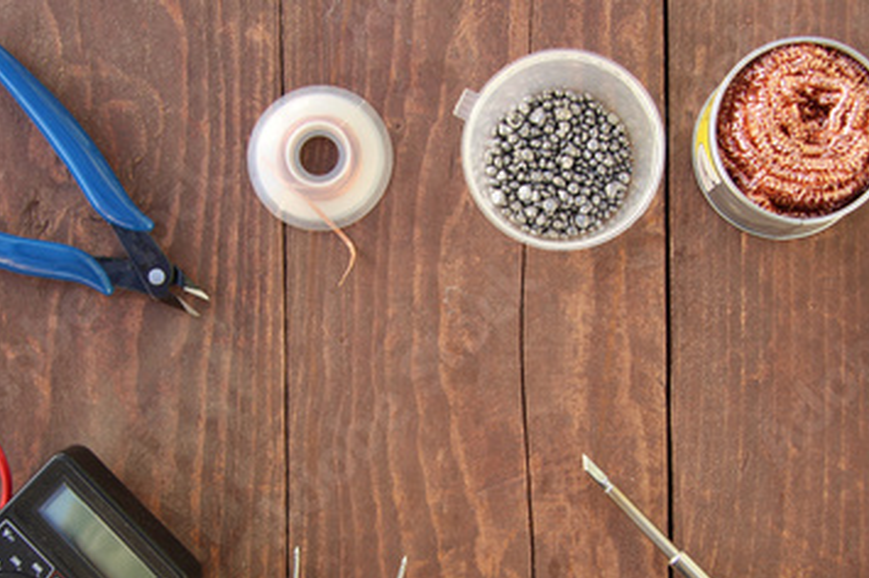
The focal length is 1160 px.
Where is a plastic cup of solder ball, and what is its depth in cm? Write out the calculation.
Position in the image: (578, 82)
Edge pixels: (456, 106), (662, 157)
Span in pixels = √((662 − 456)² + (157 − 106)²) = 212 px
Physical span ≈ 8.0 cm
Depth = focal length × physical span / span in pixels = 1160 × 8.0 / 212 = 43.8 cm
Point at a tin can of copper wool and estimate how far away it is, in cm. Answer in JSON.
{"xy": [796, 138], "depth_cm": 40.3}
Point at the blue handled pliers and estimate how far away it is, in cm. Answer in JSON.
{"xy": [94, 187], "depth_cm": 43.1}
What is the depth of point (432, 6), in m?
0.446
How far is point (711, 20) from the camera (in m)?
0.443
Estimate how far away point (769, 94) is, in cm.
40.5
